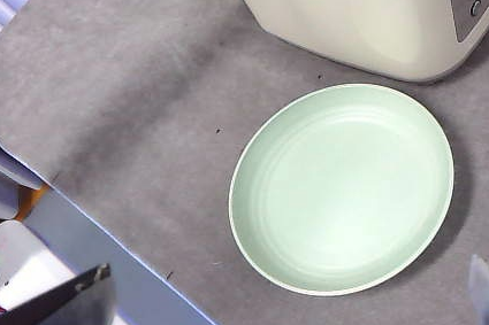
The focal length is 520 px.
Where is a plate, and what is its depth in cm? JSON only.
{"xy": [341, 186], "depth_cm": 45.7}
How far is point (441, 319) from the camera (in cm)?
38.2
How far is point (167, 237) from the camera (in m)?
0.512
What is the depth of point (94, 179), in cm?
58.3
